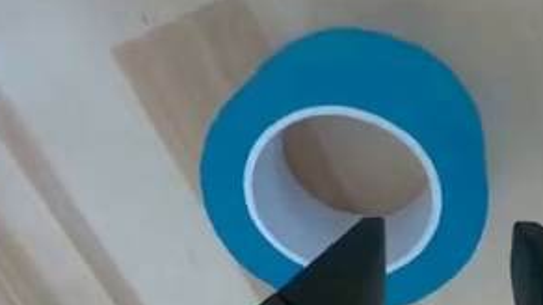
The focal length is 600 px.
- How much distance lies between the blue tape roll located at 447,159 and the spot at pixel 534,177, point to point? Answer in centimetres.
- Looks like 3.3 cm.
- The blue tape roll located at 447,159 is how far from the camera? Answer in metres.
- 0.120 m, roughly.
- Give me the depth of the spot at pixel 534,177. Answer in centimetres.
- 13.8 cm.
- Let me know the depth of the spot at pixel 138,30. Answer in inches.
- That's 6.0 in.
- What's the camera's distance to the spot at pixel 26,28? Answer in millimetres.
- Its depth is about 161 mm.
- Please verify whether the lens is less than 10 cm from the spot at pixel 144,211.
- Nope
